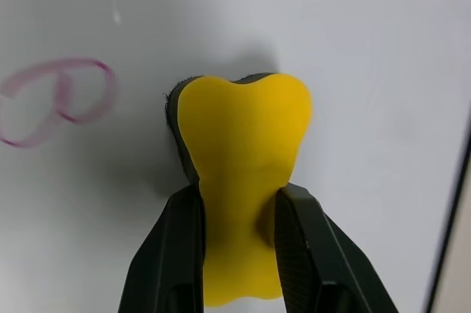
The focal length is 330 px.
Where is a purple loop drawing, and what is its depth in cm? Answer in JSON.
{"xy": [13, 83], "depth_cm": 8.7}
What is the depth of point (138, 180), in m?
0.102
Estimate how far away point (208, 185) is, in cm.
8.5
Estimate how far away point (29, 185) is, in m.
0.097
